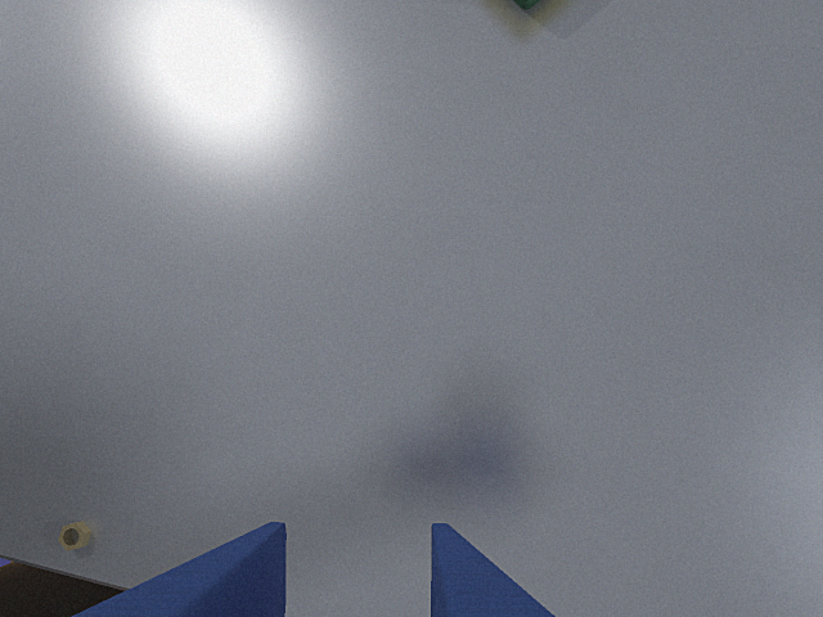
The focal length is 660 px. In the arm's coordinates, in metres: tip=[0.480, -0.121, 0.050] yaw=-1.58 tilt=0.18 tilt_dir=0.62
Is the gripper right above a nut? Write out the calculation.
Nut: pixel (67, 536)
Going straight down, the gripper lands at: (417, 485)
Gap right in the picture ≈ -0.139 m
Gap up in the picture ≈ -0.021 m
Picture right, in the arm's axes = (cos(yaw), sin(yaw)) = (cos(-1.58), sin(-1.58)) = (-0.009, -1.000)
Picture up, in the arm's axes = (-sin(yaw), cos(yaw)) = (1.000, -0.009)
Move = gap right × picture right + gap up × picture up = -0.139 × (-0.009, -1.000) + (-0.021) × (1.000, -0.009) = (-0.020, 0.139) m
Target = tip + move = (0.480, -0.121) + (-0.020, 0.139) = (0.460, 0.018) m
Length of the move = √((-0.020)² + 0.139²) = 0.140 m
Lined up (within 0.02 m)? 0.140 ≥ 0.02, so no
